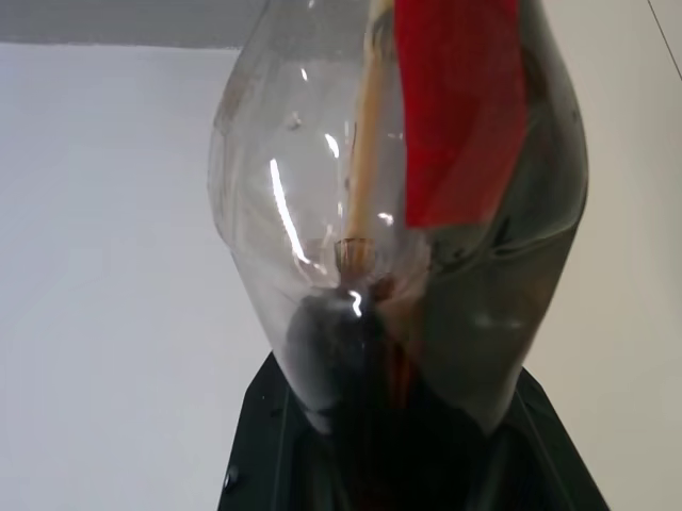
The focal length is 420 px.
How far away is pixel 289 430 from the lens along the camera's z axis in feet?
0.21

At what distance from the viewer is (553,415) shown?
0.07 metres

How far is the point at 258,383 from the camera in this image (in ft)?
0.23

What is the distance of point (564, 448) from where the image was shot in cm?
6.4

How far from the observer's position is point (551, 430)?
6.6cm

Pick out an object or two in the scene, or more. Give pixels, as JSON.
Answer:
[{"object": "bottle", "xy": [469, 309]}]

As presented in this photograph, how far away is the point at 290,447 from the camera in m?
0.06

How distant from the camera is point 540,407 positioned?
0.07m
